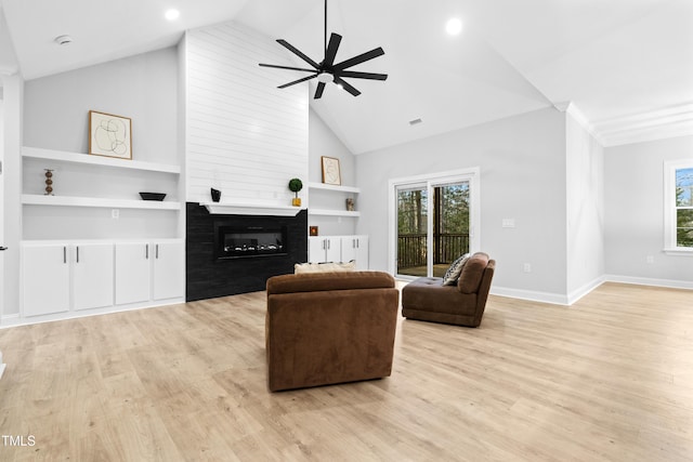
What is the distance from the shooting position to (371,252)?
25.3 feet

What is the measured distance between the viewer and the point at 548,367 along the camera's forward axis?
269 centimetres

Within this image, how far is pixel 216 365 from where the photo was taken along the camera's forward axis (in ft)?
9.02

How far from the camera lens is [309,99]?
6.93 m

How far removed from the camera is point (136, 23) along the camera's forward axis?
4.11 m

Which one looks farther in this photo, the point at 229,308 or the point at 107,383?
the point at 229,308

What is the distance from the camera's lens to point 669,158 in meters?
6.14

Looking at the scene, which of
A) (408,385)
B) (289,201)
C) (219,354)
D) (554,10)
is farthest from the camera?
(289,201)

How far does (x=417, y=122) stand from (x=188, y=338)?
5149 millimetres

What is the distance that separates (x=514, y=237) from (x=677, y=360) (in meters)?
2.75

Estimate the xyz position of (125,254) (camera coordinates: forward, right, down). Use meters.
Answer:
(4.50, -2.92, 0.31)

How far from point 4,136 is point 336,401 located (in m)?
4.53

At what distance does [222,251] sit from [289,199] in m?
1.54

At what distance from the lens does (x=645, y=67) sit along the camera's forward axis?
163 inches

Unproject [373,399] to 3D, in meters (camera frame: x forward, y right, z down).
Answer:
(2.19, 0.17, 1.08)

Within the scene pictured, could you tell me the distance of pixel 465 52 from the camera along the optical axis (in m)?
4.80

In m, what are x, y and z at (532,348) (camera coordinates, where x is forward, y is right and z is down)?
(3.11, 1.69, 1.07)

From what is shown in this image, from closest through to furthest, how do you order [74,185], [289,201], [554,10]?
[554,10] < [74,185] < [289,201]

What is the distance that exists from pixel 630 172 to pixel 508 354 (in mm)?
5849

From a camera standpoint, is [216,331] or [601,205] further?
[601,205]

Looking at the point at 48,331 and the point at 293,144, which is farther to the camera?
the point at 293,144

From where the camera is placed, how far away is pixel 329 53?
136 inches

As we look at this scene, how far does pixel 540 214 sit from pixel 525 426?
13.1 ft
